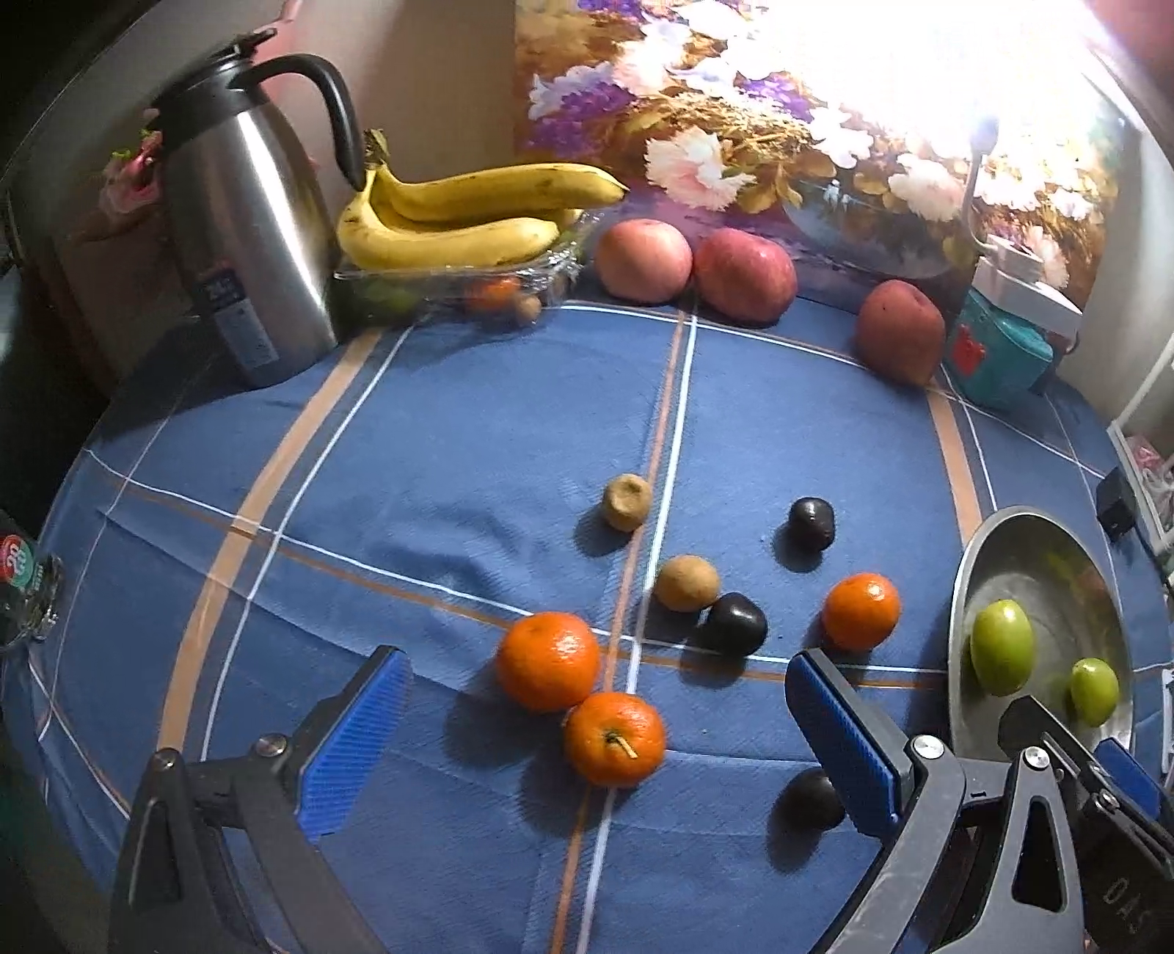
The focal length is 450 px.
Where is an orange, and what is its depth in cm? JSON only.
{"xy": [548, 657], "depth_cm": 15.3}
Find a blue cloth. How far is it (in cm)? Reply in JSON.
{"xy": [434, 514], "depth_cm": 21.8}
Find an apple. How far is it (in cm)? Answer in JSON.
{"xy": [743, 273], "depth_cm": 27.1}
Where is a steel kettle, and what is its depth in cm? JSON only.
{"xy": [254, 243], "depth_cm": 19.4}
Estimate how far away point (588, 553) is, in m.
0.21
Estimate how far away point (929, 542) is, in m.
0.21
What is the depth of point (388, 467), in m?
0.23
